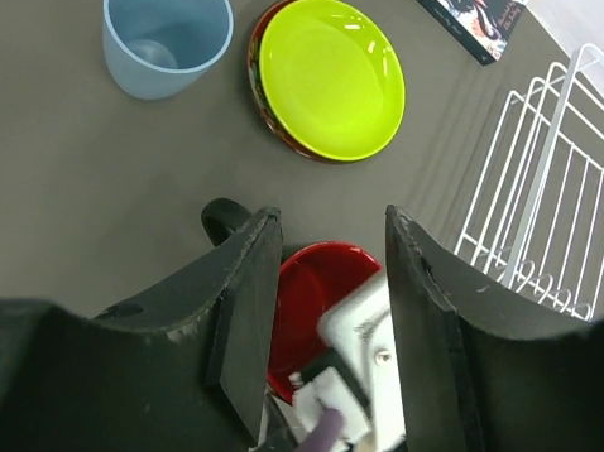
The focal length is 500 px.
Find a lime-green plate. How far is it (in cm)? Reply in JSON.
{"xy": [332, 77], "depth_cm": 45.3}
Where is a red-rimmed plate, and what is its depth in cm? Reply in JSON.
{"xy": [257, 86], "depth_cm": 40.2}
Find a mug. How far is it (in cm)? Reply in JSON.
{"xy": [316, 293], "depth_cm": 39.4}
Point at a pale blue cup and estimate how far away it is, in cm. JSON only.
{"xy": [167, 24], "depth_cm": 37.6}
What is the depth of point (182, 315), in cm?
7.2
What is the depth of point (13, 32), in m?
0.353
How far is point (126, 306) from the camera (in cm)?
7.7
